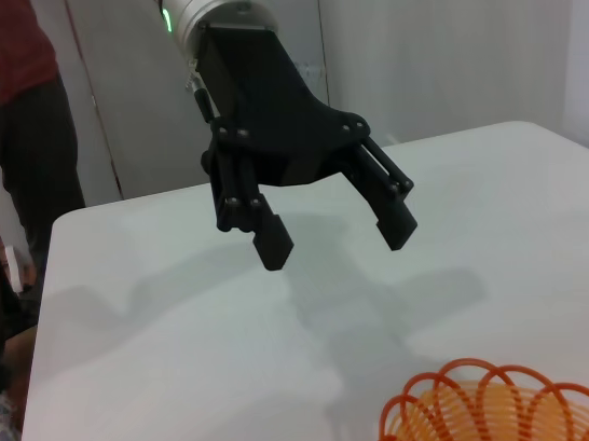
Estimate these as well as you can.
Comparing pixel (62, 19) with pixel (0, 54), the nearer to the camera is pixel (0, 54).
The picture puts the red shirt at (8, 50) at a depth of 4.0 ft.
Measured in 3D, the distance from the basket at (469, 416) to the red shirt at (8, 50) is 3.8 ft.
